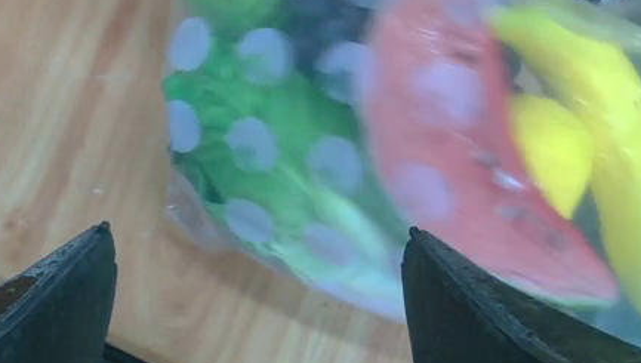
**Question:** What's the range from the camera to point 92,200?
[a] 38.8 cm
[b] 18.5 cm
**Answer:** [a]

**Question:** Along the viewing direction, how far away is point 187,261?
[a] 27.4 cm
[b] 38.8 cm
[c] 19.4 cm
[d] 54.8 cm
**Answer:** [b]

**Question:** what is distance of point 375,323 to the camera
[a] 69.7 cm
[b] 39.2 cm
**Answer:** [b]

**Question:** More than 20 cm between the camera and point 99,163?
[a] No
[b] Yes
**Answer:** [b]

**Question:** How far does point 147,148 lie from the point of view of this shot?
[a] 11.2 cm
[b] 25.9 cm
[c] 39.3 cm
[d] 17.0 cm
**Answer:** [c]

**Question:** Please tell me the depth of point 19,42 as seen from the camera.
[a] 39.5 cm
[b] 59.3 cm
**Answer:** [a]

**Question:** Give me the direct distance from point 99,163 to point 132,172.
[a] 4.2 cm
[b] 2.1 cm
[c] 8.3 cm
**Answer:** [b]

